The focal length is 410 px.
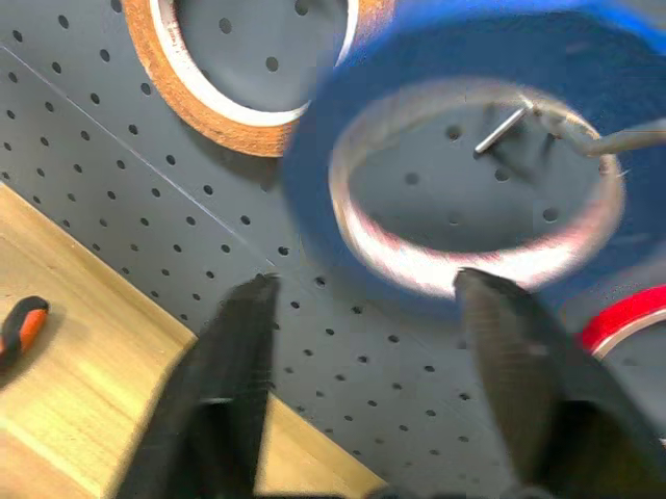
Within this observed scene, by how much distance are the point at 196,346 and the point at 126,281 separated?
236 mm

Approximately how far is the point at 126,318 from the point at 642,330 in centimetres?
27.9

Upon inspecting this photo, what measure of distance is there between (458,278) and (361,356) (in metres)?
0.140

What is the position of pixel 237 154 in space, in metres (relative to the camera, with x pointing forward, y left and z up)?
(0.192, 0.042, 0.044)

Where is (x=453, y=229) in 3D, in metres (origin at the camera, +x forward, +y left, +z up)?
(0.172, -0.052, 0.008)

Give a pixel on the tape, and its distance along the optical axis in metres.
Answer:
(458, 156), 0.157 metres

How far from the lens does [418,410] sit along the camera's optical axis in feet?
0.789

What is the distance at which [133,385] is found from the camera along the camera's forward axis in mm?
247

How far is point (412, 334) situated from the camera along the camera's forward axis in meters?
0.211

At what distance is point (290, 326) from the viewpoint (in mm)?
241

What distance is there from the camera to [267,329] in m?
0.087

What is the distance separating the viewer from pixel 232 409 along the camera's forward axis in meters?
0.064

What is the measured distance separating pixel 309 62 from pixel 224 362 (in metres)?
0.127

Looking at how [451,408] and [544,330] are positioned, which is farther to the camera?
[451,408]

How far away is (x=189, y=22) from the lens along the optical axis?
0.164m

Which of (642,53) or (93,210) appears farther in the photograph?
(93,210)

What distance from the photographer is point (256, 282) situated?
3.80 inches

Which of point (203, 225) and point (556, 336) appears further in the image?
point (203, 225)
